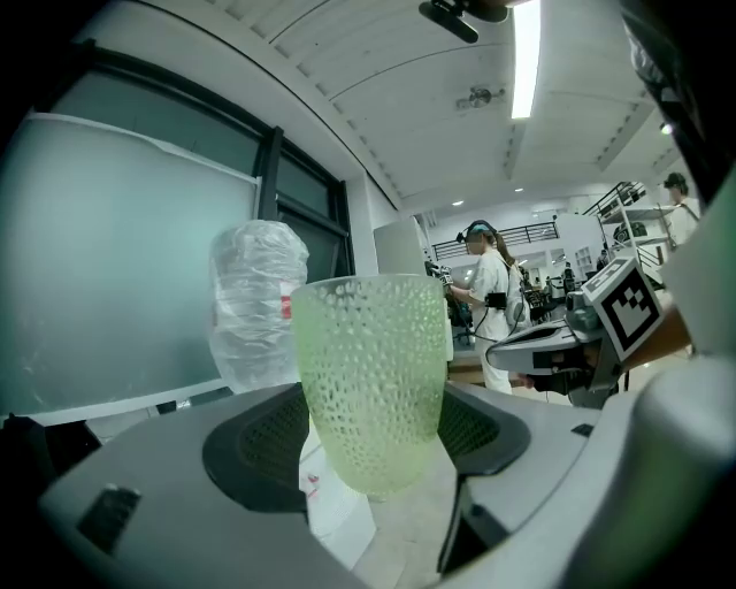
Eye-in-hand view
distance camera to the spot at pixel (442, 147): 1.695 meters
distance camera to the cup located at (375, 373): 0.061 meters
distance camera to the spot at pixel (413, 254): 1.468 meters
